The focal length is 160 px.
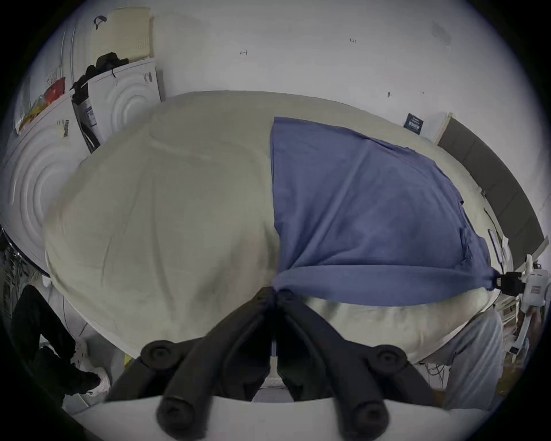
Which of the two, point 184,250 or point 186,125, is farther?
point 186,125

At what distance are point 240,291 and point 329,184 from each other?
0.655 feet

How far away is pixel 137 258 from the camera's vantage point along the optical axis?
15.0 centimetres

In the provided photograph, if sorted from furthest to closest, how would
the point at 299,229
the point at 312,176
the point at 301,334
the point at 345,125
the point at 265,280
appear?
the point at 345,125, the point at 312,176, the point at 299,229, the point at 265,280, the point at 301,334

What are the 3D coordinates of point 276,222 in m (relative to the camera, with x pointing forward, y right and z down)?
(0.196, 0.001, 0.002)

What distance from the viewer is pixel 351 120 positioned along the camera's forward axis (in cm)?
53.3

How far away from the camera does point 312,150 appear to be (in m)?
0.305

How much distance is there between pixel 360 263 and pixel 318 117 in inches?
19.97

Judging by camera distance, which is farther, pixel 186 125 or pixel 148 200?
pixel 186 125

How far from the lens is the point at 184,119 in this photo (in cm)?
40.7

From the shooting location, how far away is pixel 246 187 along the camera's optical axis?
229 millimetres

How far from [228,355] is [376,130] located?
0.756m

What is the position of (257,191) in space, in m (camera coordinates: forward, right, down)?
(0.226, -0.026, -0.042)

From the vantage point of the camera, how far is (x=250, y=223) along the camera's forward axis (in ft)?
0.635

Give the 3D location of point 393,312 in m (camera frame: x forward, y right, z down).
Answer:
(0.141, 0.140, 0.109)

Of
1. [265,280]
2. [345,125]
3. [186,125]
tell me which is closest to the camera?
[265,280]

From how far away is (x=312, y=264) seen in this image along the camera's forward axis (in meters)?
0.163

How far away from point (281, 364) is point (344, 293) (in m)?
0.091

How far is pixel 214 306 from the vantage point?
0.445ft

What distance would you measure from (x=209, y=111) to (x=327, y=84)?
800 mm

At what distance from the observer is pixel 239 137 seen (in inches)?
12.62

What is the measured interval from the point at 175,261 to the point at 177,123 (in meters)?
0.465

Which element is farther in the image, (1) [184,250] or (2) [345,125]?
(2) [345,125]
